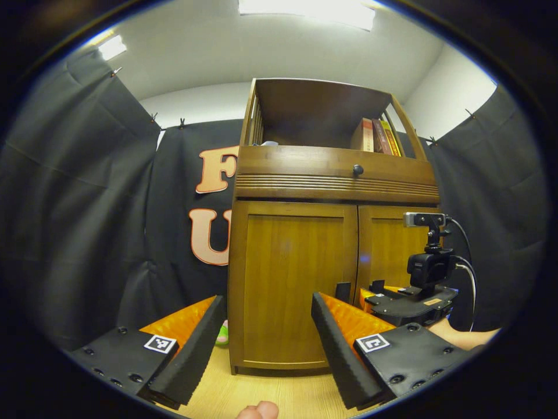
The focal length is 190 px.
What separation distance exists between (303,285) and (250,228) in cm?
18.3

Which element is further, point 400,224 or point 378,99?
point 378,99

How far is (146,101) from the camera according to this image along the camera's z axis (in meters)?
1.802

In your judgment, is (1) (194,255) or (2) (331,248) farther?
(1) (194,255)

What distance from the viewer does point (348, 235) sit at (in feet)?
1.270

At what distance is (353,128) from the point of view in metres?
0.808

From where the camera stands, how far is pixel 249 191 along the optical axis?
40.8 centimetres

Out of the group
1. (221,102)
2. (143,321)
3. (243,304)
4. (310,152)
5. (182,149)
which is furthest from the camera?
(221,102)

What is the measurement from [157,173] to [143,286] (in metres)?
0.745

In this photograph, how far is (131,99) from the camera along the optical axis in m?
0.611

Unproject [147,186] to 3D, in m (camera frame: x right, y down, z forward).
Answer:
(-0.753, -0.154, 0.868)

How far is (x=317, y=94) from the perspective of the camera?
0.642m

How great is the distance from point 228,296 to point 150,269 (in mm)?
731

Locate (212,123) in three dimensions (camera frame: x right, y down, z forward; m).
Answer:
(-0.450, -0.679, 1.103)

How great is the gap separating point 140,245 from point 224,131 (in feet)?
3.008

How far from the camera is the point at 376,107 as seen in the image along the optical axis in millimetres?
642

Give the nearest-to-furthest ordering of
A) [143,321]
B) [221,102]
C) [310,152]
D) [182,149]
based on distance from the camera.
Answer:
1. [310,152]
2. [143,321]
3. [182,149]
4. [221,102]

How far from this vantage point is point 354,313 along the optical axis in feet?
0.333

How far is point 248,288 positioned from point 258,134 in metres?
0.647

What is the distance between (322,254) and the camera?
381mm

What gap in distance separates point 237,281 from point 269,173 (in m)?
0.286

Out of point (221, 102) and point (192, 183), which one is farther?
point (221, 102)

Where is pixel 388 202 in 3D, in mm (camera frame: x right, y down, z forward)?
(267, -19, 397)
